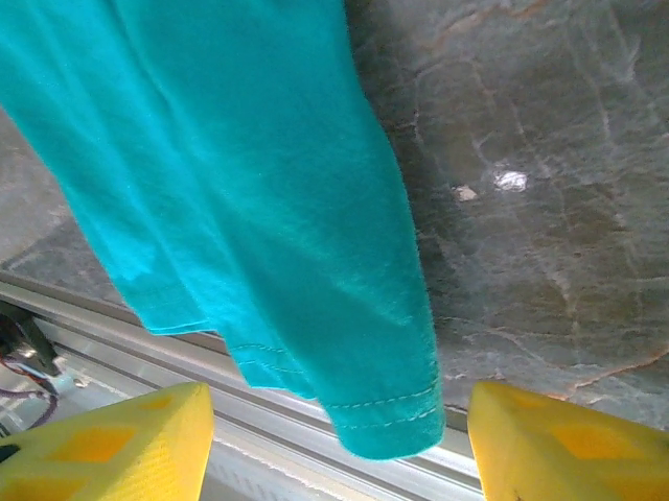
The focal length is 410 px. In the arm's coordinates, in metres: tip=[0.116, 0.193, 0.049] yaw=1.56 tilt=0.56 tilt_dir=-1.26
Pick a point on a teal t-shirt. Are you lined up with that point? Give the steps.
Teal t-shirt: pixel (210, 138)
Going straight down, the gripper lands at: (346, 390)
Offset right in the picture ≈ -0.033 m
Offset up in the picture ≈ 0.054 m
Picture right, in the arm's axes = (cos(yaw), sin(yaw)) = (cos(1.56), sin(1.56)) = (0.011, 1.000)
Picture up, in the arm's axes = (-sin(yaw), cos(yaw)) = (-1.000, 0.011)
Move = offset right · picture right + offset up · picture up = -0.033 · (0.011, 1.000) + 0.054 · (-1.000, 0.011) = (-0.054, -0.032) m
Target = tip + move = (0.116, 0.193) + (-0.054, -0.032) = (0.062, 0.161) m
Distance to move = √((-0.054)² + (-0.032)²) = 0.063 m
Lined up (within 0.02 m)? 0.063 ≥ 0.02, so no
